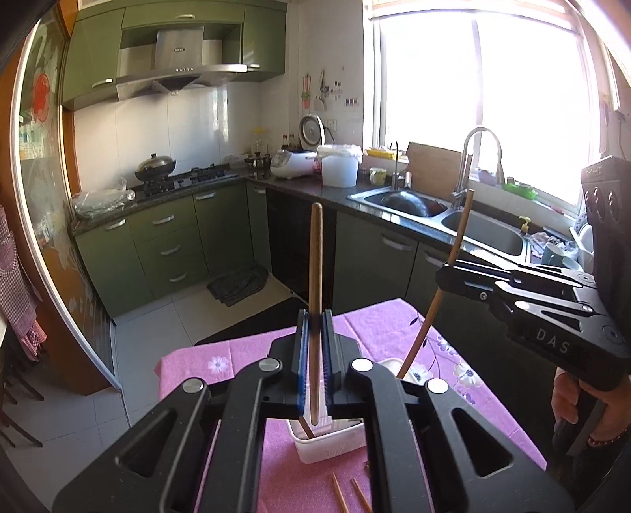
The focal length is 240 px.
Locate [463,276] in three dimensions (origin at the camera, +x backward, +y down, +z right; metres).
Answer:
(-0.138, 0.012, 0.098)

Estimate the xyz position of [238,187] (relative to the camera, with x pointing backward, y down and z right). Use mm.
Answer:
(-1621, -508, -532)

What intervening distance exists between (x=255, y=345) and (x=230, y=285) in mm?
1438

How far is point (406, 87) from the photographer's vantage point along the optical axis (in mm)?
1181

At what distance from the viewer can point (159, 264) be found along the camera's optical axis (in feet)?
4.69

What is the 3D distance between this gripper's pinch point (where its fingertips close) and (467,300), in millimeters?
770

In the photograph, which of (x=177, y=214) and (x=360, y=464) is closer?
(x=360, y=464)

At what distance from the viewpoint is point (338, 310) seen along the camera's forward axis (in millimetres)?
1310

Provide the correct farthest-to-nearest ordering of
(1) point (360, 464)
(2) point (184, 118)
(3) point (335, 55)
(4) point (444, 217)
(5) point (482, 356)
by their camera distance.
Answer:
(2) point (184, 118) > (3) point (335, 55) > (4) point (444, 217) > (5) point (482, 356) > (1) point (360, 464)

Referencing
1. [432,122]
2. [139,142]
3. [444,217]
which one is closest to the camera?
[444,217]

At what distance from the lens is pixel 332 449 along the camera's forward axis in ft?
0.73

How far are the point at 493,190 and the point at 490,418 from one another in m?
1.08

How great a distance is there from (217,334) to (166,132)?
161.8cm

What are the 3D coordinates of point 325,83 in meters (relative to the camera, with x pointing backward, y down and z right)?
(-1.452, -1.291, 0.086)

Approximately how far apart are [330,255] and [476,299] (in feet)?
3.53

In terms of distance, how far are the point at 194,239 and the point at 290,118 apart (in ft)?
4.00

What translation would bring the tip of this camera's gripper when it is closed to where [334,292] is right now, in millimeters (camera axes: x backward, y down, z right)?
(-1151, 145, 112)

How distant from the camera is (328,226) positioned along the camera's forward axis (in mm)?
1137

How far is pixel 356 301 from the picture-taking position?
116.9cm

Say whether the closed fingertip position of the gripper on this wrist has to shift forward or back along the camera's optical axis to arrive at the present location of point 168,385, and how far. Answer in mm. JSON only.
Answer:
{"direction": "forward", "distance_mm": 227}

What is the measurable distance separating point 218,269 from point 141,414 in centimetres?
121.3

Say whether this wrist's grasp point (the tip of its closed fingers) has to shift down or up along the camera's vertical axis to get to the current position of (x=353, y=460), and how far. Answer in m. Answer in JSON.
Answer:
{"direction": "down", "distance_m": 0.264}

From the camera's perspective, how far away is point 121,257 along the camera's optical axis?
3.983 ft

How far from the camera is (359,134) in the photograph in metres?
1.45

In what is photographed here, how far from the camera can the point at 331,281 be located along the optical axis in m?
1.27

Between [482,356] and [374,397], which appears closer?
[374,397]

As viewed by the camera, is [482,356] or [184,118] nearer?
[482,356]
